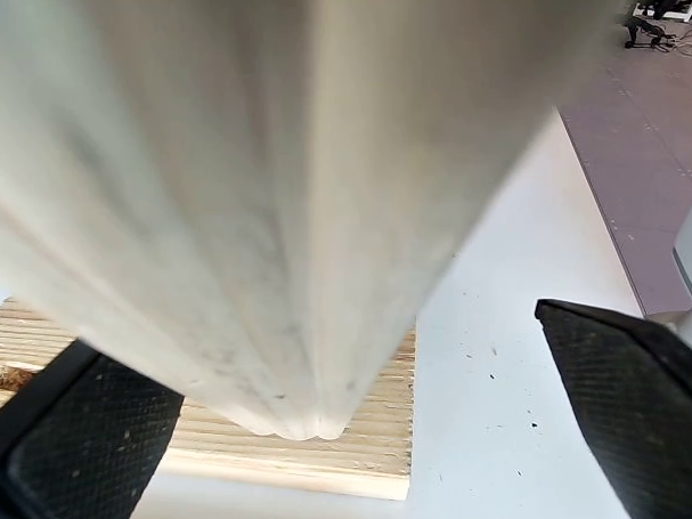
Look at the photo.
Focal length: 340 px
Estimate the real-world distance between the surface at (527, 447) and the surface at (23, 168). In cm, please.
20.3 cm
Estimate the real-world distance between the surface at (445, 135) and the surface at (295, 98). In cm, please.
3.4 cm
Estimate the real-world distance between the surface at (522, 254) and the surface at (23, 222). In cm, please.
26.3 cm
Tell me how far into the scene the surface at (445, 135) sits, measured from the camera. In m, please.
0.078 m
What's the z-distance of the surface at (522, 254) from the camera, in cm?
25.0 cm
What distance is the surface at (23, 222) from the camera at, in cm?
6.8 cm
